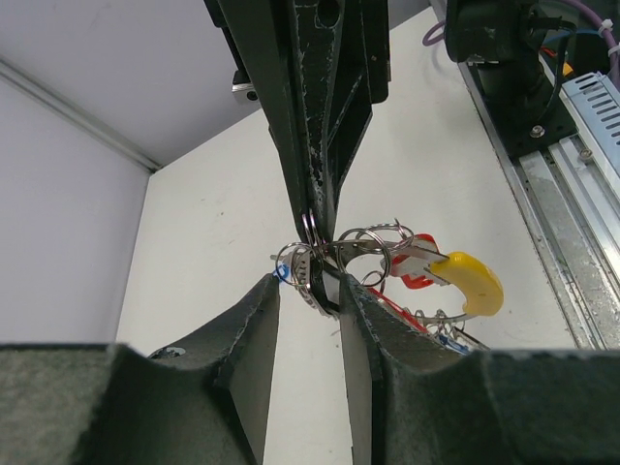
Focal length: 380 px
Centering the tool tip on the yellow tag at (476, 281) calls for a sideways translation of 2.8 inches right.
For alignment with the red tag at (418, 282), the direction of travel is right.
Counting only the direction the gripper points, the red tag at (418, 282) is ahead of the jaw tips by 0.6 inches.
The axial distance from the jaws to the yellow tag at (476, 281) is 0.4 inches.
